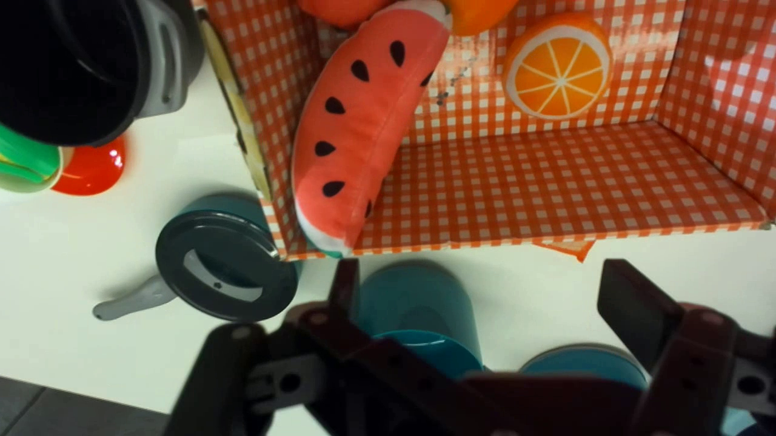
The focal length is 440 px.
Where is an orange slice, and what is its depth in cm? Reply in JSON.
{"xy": [558, 69], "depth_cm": 23.2}
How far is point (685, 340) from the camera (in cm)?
9.9
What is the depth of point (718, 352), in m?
0.095
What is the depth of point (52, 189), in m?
0.337
